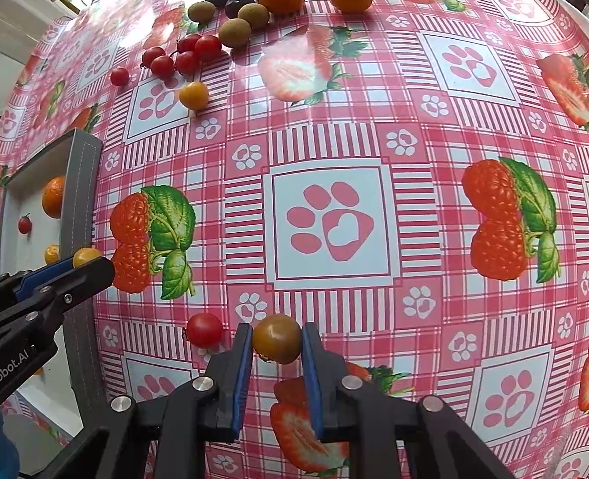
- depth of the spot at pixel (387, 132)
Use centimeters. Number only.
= 15.2
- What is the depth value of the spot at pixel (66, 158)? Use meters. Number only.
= 0.195
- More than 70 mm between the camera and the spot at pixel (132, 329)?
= Yep.
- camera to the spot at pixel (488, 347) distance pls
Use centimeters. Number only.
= 12.5
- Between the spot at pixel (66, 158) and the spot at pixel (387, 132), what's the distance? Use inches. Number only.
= 11.4
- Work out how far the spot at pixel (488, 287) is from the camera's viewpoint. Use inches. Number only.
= 5.1
